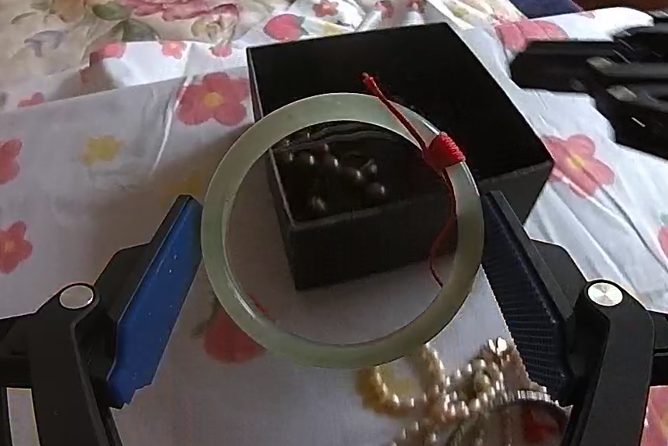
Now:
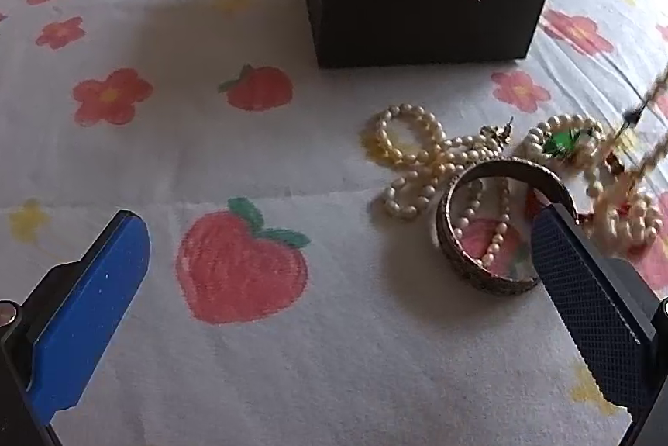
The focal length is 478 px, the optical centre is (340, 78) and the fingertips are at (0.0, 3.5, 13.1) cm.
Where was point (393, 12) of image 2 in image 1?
[372, 240]
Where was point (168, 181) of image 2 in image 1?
out of view
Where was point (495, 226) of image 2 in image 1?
out of view
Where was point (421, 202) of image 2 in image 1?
out of view
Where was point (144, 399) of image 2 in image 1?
out of view
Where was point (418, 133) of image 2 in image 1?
[415, 369]
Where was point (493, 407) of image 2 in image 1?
out of view
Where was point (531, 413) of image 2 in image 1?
out of view
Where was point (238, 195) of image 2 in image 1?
out of view
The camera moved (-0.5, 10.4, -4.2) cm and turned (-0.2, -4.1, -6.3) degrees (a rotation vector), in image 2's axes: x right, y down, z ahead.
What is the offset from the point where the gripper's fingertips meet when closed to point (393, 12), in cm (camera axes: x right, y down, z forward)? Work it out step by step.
Same point in image 1: (372, 240)
Lens distortion: small
Without the rotation = (372, 240) rotated by (0.2, 4.1, 6.3) degrees = (388, 244)
Disparity in y = 244 - 12 = 232 px
Pixels from centre = 244 - 78 = 166 px
Depth = (focal length * move down - pixels from centre * move ahead) / disparity = (478 * 10.4 - 166 * (-4.2)) / 232 = (4971.2 - (-697.2)) / 232 = 5668.4 / 232 = 24.4 cm
Right of the camera = (x - centre x) * depth / focal length = (393 - 340) * 24.4 / 478 = 2.7 cm
Down from the camera = (y - centre y) * depth / focal length = (12 - 78) * 24.4 / 478 = -3.4 cm
From the fingertips = (right, down, depth) - fingertips = (2.7, -3.4, 24.4) - (0.0, 3.5, 13.1) = (2.7, -6.9, 11.3) cm
Would closing now pinch that exact spot? no
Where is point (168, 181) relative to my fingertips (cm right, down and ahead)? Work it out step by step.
Same point in image 1: out of view, so can't triangulate
Depth by eye ≈ 18.9 cm
Right of the camera ≈ -7.3 cm
Down from the camera ≈ 4.3 cm
From the fingertips = (right, down, depth) - fingertips = (-7.3, 4.3, 18.9) - (0.0, 3.5, 13.1) = (-7.3, 0.8, 5.8) cm
Would closing now pinch that exact spot? no
